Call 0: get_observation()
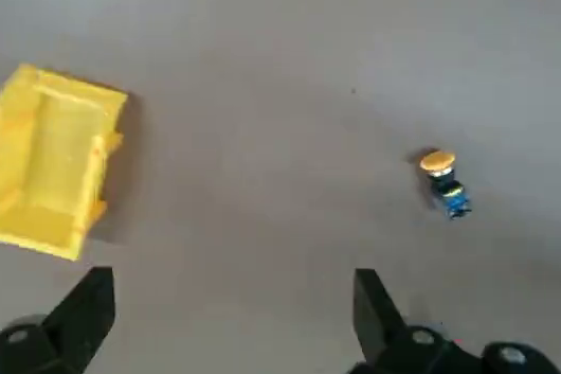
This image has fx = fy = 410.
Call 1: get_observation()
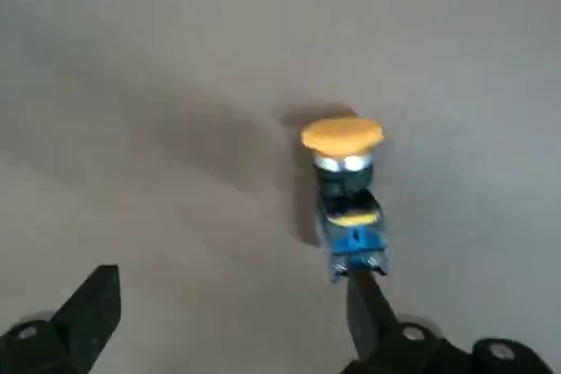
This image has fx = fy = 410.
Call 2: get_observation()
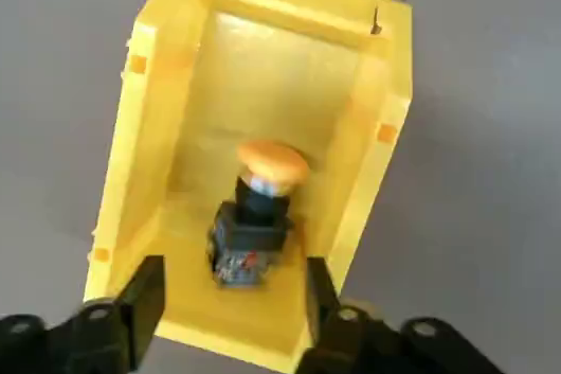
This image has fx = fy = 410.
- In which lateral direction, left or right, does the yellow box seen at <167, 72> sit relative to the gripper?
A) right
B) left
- B
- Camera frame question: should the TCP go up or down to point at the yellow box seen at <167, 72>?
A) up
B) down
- A
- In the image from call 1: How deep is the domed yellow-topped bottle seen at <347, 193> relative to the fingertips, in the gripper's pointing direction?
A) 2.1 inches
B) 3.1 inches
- A
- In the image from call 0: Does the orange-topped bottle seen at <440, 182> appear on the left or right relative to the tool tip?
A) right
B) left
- A
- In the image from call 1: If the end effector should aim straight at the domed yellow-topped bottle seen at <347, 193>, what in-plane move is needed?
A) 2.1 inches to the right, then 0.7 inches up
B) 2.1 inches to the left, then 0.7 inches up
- A
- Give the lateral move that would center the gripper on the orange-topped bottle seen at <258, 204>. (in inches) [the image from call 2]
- 0.3 inches to the right
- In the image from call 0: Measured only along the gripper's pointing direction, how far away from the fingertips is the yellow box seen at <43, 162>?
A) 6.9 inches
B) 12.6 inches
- B
